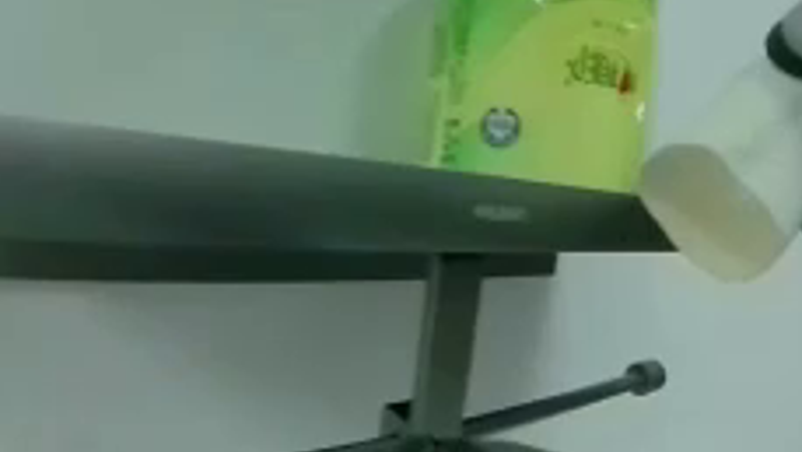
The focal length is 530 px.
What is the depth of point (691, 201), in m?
0.126
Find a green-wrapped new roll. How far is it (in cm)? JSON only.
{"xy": [548, 43], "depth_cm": 16.8}
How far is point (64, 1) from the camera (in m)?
0.147
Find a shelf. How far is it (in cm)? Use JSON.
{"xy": [124, 183], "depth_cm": 8.2}
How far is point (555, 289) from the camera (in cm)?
29.0
